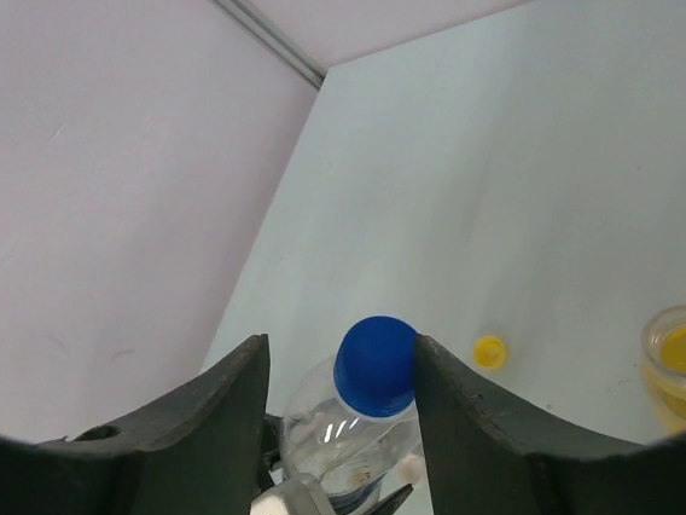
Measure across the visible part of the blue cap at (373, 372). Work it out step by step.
Real size ≈ 3.1 cm
Endpoints: (372, 416), (376, 317)
Size in pixels = √((376 - 372)² + (416 - 317)²) = 99 px
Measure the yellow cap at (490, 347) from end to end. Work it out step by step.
Real size ≈ 3.1 cm
Endpoints: (490, 335), (490, 369)
Size in pixels = 369 - 335 = 34 px
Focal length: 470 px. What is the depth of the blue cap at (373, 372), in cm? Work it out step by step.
Distance = focal length × real size / size in pixels = 470 × 3.1 / 99 = 14.7 cm
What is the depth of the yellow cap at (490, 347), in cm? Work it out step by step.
Distance = focal length × real size / size in pixels = 470 × 3.1 / 34 = 42.9 cm
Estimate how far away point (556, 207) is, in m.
0.44
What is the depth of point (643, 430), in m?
0.33
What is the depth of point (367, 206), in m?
0.65
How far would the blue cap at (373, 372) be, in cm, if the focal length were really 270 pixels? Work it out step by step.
Distance = focal length × real size / size in pixels = 270 × 3.1 / 99 = 8.5 cm
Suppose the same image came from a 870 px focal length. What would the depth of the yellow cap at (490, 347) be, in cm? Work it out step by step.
Distance = focal length × real size / size in pixels = 870 × 3.1 / 34 = 79.3 cm
